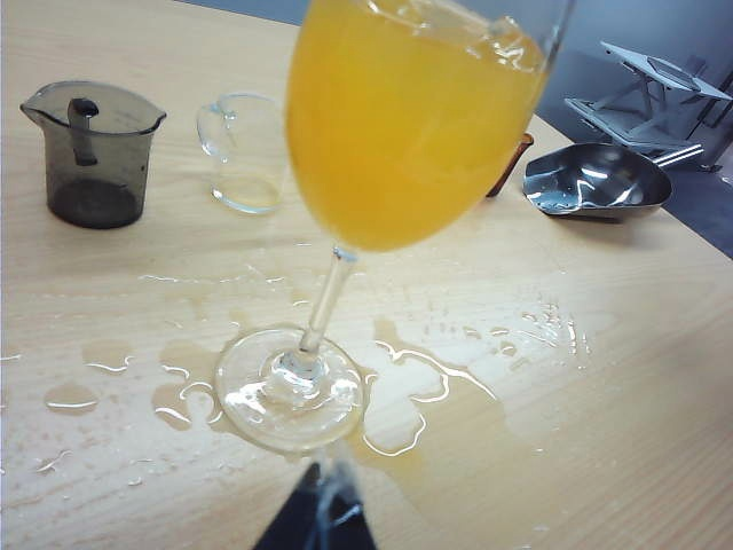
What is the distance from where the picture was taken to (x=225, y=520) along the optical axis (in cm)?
19.8

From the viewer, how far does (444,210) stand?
0.524 ft

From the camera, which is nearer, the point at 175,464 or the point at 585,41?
the point at 175,464

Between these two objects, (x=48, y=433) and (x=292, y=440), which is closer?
(x=48, y=433)

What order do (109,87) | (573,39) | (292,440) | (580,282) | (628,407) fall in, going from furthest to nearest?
(573,39), (580,282), (628,407), (109,87), (292,440)

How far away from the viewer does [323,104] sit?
0.14 m

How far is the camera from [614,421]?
12.75 inches

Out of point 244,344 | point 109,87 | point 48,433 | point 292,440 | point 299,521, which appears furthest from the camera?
point 109,87

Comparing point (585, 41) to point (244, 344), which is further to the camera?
point (585, 41)

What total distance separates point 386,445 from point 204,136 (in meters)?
0.27

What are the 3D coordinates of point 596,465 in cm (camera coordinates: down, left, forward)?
(10.5, -12.2, 28.9)

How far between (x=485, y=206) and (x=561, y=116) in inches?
115.08

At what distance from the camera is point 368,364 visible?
0.28 m

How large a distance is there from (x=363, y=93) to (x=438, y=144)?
0.078ft

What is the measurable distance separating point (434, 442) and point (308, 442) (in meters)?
0.07

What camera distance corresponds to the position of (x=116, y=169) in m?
0.27

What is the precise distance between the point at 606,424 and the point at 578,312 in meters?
0.11

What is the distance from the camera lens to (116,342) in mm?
241

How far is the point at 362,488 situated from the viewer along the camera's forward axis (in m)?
0.23

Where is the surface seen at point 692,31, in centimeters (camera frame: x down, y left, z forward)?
(-144.8, -186.8, 307.4)

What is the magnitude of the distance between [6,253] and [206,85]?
0.937 ft

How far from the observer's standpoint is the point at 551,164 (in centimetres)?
57.7

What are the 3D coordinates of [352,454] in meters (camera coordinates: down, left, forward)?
(0.082, 0.011, 0.240)
